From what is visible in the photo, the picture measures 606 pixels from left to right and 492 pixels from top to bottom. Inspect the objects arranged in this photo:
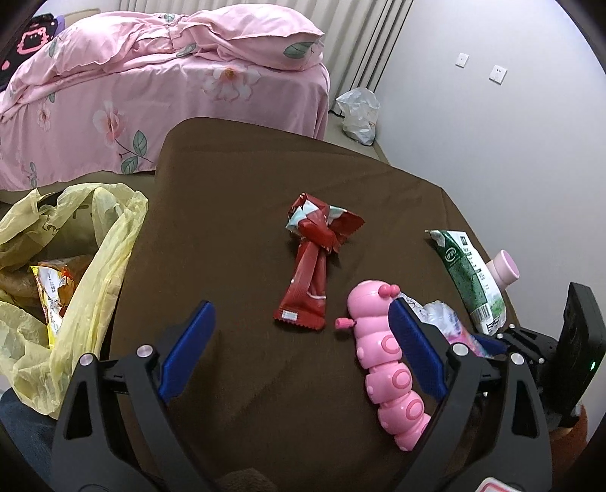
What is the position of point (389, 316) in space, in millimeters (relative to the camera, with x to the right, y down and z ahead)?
(46, 38, 110)

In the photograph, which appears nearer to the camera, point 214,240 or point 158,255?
point 158,255

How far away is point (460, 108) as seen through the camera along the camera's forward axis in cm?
79.0

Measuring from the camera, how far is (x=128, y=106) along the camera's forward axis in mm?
325

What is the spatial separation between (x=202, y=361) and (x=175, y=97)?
0.450 meters

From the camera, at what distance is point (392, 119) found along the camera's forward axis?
4.751 feet

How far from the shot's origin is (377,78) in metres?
1.658

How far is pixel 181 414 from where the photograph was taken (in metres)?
0.087

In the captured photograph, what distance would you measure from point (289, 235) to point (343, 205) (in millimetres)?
90

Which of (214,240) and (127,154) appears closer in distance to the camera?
(214,240)

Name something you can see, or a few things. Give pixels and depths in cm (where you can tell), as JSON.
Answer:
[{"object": "crumpled red wrapper", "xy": [311, 265], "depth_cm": 15.6}, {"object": "pink bed", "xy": [151, 87], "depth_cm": 30.8}, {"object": "yellow trash bag", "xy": [76, 265]}, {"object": "white plastic bag", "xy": [358, 113], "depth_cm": 147.0}, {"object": "brown table", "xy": [242, 197], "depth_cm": 20.7}, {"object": "pink caterpillar toy", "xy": [386, 359], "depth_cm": 12.8}]

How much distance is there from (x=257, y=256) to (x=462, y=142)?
43.52 inches

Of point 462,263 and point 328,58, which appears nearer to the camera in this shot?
point 462,263

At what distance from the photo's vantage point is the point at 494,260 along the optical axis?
0.777 ft

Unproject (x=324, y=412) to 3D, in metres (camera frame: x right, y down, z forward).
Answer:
(0.015, 0.104, 0.113)

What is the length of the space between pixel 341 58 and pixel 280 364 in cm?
224.0

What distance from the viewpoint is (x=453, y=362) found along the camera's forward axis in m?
0.060

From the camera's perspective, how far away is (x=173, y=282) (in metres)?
0.134
